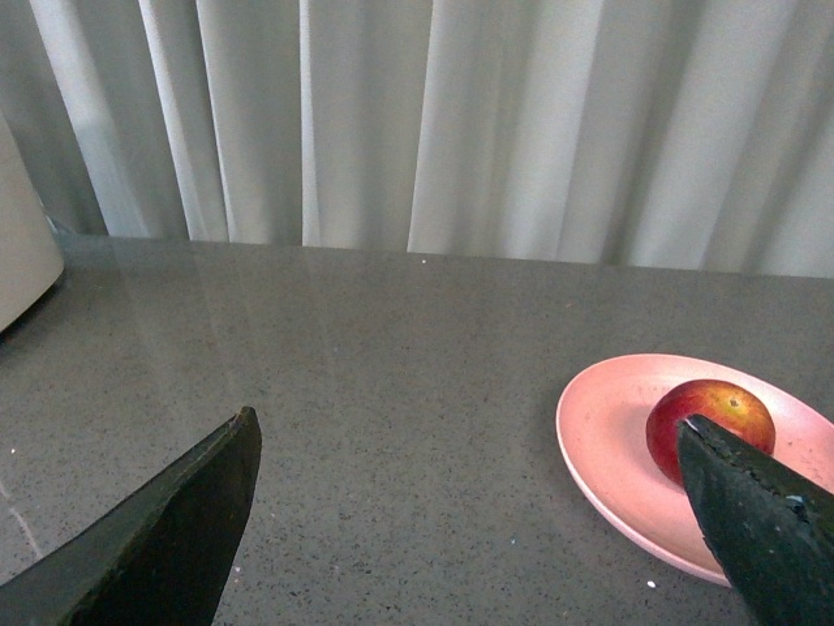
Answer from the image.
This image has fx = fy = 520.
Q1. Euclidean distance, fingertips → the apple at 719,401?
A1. 32.8 cm

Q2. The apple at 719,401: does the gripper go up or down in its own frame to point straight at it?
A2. down

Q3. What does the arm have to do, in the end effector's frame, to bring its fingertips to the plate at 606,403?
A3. 16.0 cm to the right, 22.3 cm down, 28.2 cm forward

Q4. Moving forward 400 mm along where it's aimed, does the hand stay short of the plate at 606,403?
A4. no

